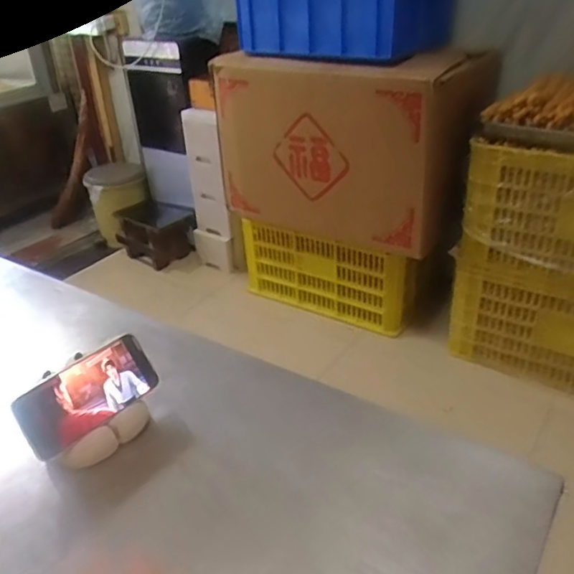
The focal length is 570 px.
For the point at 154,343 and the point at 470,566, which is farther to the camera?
the point at 154,343

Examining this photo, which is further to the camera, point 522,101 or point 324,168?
point 324,168

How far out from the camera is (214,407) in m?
0.680

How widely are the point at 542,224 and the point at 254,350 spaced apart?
101.4cm

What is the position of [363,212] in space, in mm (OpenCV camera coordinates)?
(241, -236, 1793)

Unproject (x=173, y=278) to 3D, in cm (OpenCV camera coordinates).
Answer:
(-48.3, -3.5, 243.6)

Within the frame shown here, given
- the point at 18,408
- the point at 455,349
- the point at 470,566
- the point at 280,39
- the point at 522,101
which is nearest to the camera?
the point at 470,566

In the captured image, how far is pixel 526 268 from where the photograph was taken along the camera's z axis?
5.507ft

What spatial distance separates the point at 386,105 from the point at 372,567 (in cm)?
130.0

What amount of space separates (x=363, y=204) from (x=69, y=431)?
1325mm

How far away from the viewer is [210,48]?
233.1 centimetres

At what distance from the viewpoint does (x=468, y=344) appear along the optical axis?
1892 mm

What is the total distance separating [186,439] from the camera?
645 mm

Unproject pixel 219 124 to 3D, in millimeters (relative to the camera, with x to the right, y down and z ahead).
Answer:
(-227, -549, 1922)

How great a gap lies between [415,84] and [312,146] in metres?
0.373

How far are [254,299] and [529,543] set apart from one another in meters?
1.733

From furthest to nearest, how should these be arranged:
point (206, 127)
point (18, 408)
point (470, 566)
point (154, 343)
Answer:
point (206, 127), point (154, 343), point (18, 408), point (470, 566)

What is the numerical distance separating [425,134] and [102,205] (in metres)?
1.520

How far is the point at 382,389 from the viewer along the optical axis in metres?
1.911

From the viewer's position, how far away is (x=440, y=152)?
1.601 meters

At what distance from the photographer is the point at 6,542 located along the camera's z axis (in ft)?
1.765

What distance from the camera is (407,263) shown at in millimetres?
1818

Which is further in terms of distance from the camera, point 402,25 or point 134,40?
point 134,40
